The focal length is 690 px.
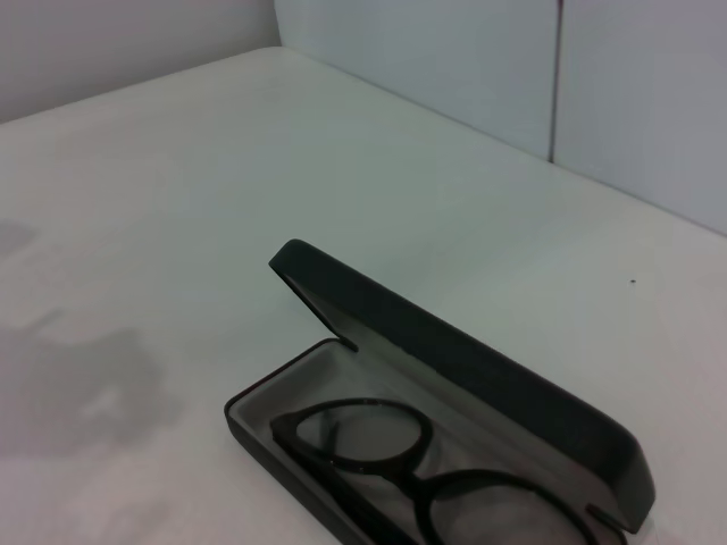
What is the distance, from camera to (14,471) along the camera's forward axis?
0.963 feet

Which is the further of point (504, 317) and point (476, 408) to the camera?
point (504, 317)

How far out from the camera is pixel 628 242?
398 mm

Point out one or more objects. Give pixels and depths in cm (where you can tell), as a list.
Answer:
- glasses (366, 436)
- open case (477, 380): 21.8 cm

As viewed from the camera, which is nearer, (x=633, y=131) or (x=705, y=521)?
(x=705, y=521)

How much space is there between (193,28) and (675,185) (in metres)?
0.497

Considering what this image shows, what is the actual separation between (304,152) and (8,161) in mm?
234

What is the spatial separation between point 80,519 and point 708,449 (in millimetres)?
252

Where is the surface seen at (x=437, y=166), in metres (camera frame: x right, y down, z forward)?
(0.047, -0.077, 0.489)

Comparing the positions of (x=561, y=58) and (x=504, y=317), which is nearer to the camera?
(x=504, y=317)

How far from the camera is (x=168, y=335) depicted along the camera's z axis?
0.359 m

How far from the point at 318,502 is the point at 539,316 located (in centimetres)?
15.5

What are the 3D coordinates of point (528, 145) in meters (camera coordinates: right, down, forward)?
(0.110, -0.090, 0.480)

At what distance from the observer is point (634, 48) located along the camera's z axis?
0.383m

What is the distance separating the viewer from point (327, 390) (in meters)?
0.311

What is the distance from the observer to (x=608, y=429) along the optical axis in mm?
201

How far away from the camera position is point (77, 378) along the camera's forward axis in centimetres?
33.8

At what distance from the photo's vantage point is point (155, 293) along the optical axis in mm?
389
